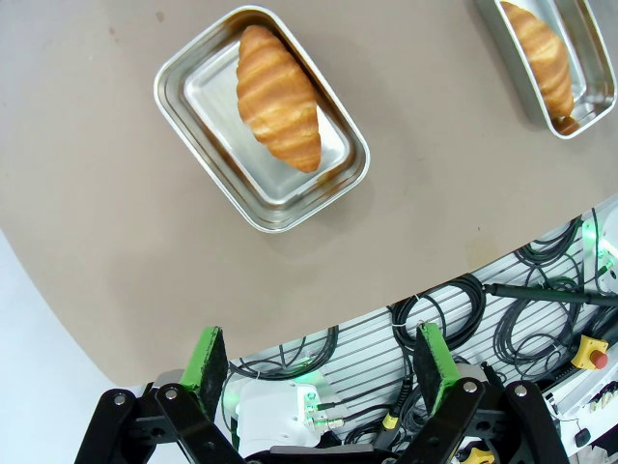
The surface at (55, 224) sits 36.9 centimeters from the camera.
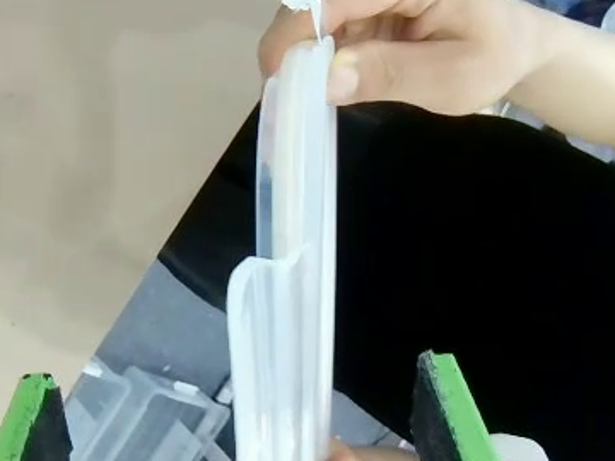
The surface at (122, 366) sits 179.1 centimeters from the camera.
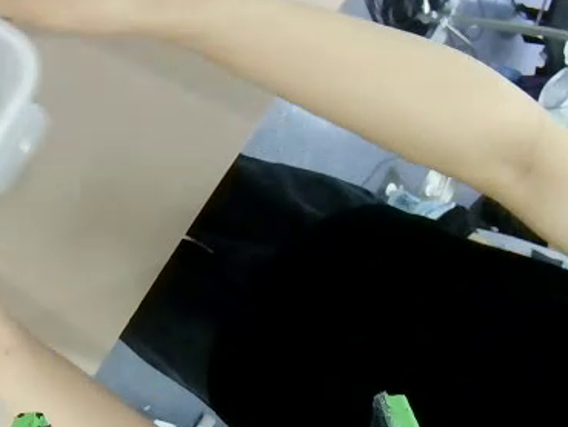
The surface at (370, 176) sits 225.8 centimeters from the camera.
